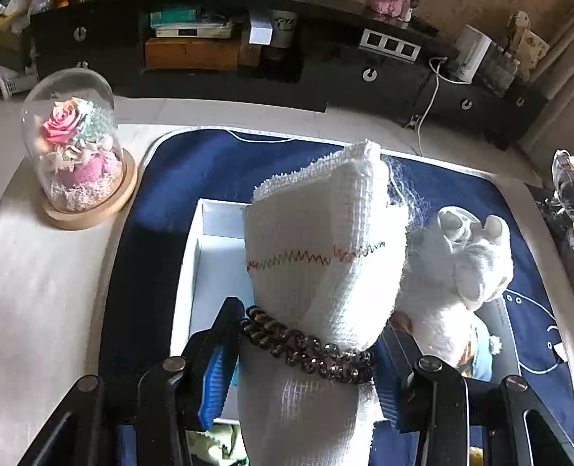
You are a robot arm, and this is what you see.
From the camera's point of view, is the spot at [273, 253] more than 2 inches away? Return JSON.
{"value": true}

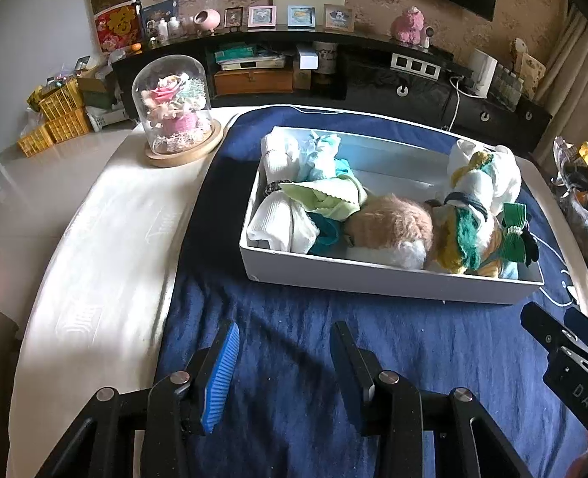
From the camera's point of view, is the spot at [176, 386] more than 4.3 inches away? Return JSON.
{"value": false}

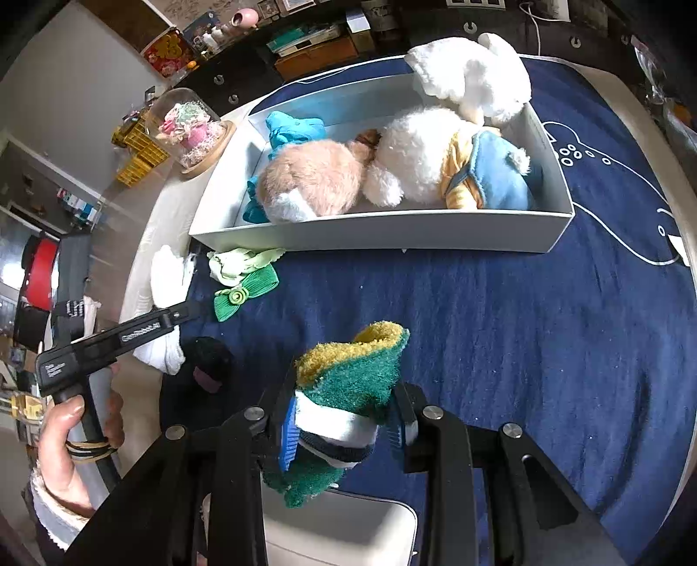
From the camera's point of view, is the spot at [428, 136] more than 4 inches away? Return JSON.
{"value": true}

